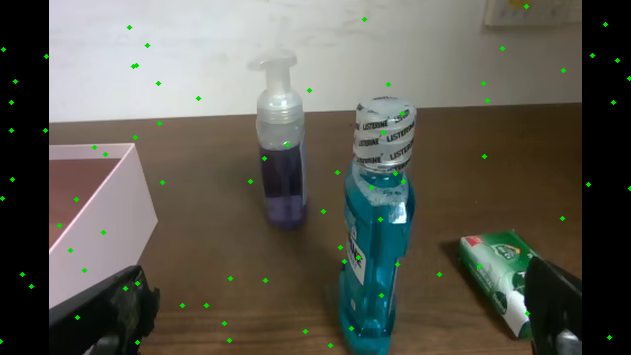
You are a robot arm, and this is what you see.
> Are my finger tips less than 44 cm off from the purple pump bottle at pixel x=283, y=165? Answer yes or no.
yes
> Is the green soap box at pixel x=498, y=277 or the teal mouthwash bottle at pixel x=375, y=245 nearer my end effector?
the teal mouthwash bottle
